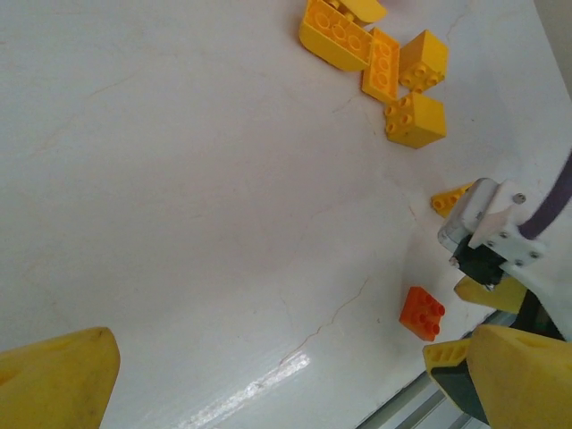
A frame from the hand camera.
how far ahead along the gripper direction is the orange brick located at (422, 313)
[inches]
about 5.5 in
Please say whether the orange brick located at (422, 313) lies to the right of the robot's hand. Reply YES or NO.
YES
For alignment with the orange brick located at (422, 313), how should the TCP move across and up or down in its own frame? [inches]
right by 4.0 in, down by 4.4 in
